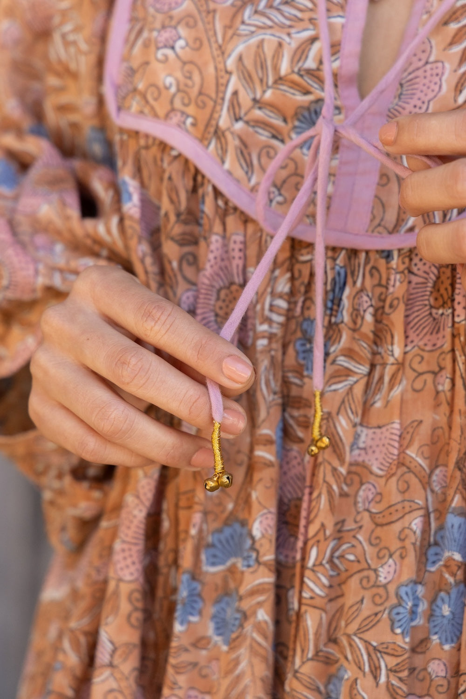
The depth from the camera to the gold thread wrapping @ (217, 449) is 381 millimetres.
